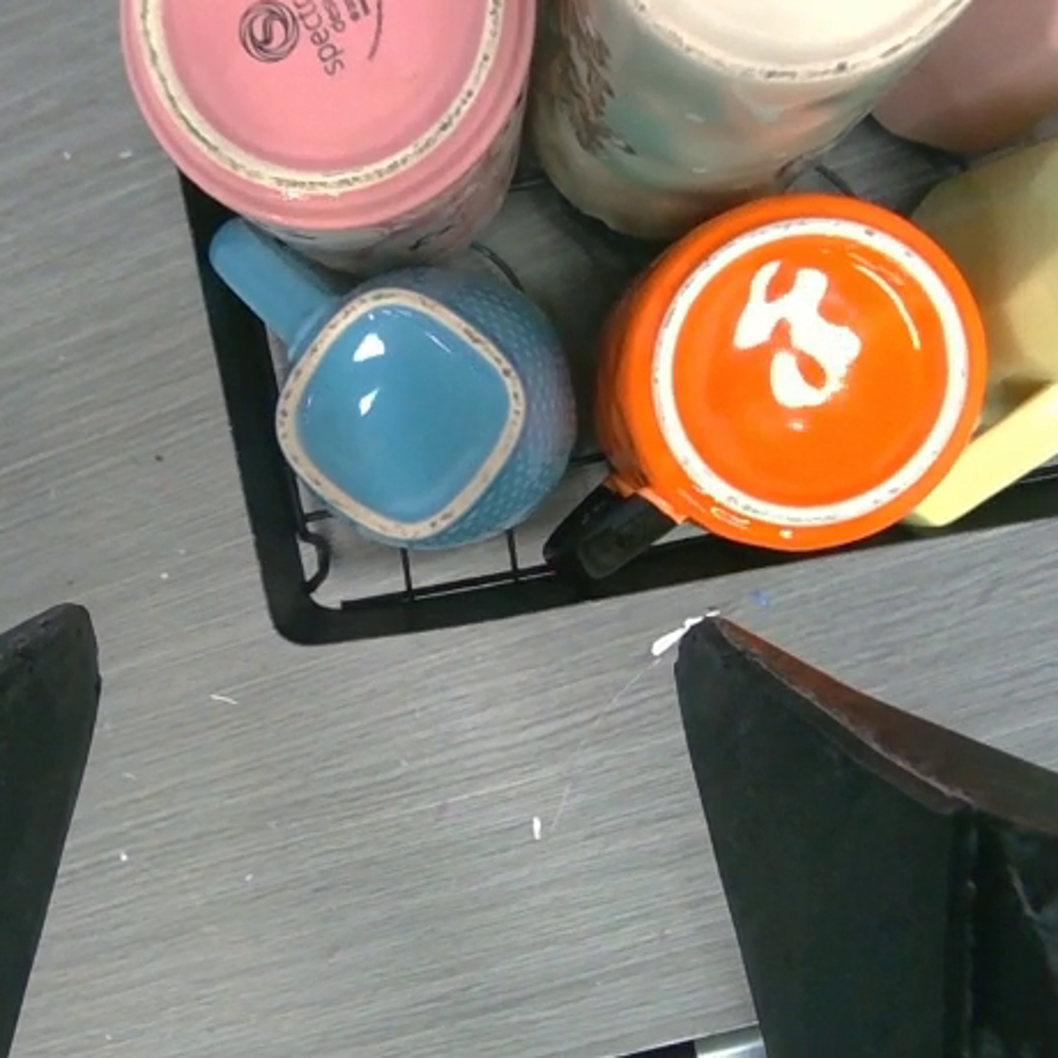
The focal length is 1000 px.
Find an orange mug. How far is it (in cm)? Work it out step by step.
Location: (792, 357)
Endpoints: (736, 208), (777, 549)
Size in pixels = √((777 - 736)² + (549 - 208)²) = 343 px
Actual size ≈ 7.9 cm
Distance = focal length × actual size / size in pixels = 1000 × 7.9 / 343 = 23.0 cm
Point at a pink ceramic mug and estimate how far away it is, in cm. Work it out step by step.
Location: (325, 67)
Endpoints: (143, 112), (520, 112)
Size in pixels = 520 - 143 = 377 px
Actual size ≈ 7.8 cm
Distance = focal length × actual size / size in pixels = 1000 × 7.8 / 377 = 20.7 cm
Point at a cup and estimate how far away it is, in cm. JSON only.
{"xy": [426, 431], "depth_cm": 21.7}
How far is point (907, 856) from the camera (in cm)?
8.3
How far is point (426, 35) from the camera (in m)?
0.20
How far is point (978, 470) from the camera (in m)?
0.24
